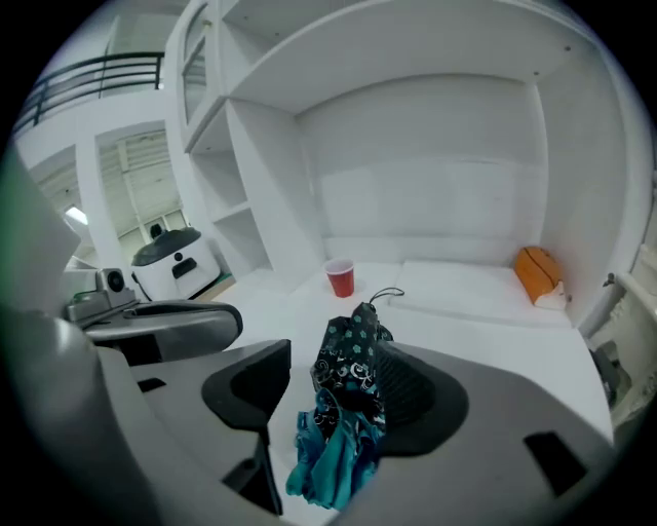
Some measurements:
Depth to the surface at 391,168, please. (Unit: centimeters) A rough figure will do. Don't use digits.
thirty-eight centimetres
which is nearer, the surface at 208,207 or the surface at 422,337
the surface at 422,337
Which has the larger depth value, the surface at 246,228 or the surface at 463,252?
the surface at 246,228
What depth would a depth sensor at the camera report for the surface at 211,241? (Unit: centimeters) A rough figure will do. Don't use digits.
ninety-six centimetres
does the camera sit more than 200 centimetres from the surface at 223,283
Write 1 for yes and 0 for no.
0
